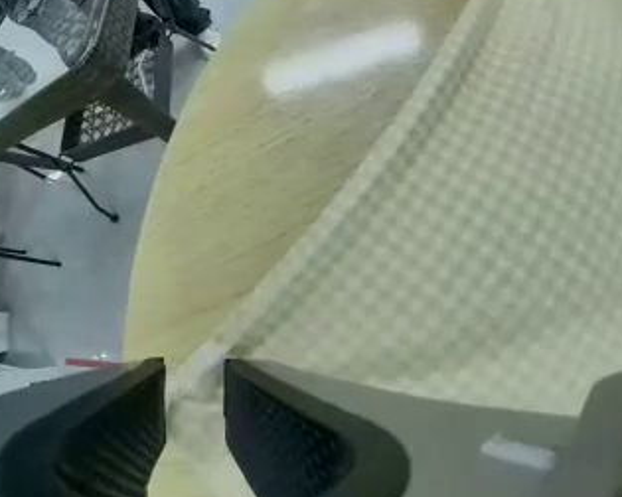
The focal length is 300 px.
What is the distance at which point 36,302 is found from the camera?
0.997 metres

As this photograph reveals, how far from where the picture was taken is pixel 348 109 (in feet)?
0.431

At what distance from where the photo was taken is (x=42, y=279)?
1014mm

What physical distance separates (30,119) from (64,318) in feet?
3.416

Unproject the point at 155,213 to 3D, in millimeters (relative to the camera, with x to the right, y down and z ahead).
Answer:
(-80, -18, 140)

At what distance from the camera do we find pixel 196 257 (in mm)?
132

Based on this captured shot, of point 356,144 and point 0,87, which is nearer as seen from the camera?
point 356,144

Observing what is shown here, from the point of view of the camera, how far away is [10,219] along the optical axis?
1087mm

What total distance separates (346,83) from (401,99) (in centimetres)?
2.6

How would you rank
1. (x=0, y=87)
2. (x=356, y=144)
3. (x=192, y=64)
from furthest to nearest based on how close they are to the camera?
(x=192, y=64) → (x=0, y=87) → (x=356, y=144)

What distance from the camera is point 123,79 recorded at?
15.42 inches

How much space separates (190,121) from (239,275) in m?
0.090

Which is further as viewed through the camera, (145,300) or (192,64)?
(192,64)

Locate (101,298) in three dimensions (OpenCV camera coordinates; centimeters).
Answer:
(-80.0, 22.6, 97.3)

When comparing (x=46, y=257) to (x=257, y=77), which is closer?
(x=257, y=77)

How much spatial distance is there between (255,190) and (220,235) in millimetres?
27

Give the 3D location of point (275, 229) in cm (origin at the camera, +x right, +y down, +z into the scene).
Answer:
(-1.5, -0.8, 12.9)

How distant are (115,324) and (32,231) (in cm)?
76.9

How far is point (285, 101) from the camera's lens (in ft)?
0.448

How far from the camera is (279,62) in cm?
14.0

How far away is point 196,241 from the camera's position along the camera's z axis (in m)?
0.133

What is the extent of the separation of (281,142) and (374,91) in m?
0.048

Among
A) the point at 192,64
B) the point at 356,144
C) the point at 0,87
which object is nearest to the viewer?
the point at 356,144
